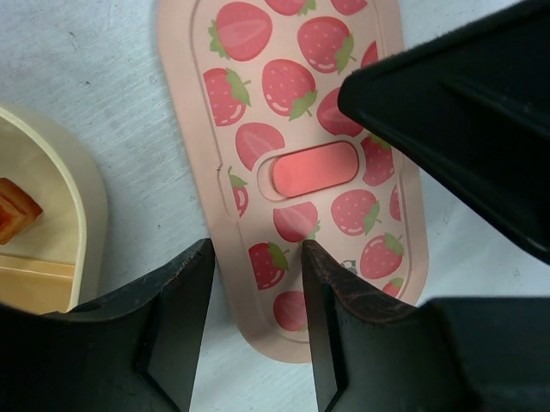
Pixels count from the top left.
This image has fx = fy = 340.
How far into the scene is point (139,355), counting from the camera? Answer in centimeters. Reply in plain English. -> The distance between the lens and point (139,355) is 7.0cm.
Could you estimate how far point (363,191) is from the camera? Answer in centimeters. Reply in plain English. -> The distance from the camera to point (363,191) is 15.9cm.
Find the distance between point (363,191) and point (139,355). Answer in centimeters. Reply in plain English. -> Between point (363,191) and point (139,355), the distance is 12.0cm.
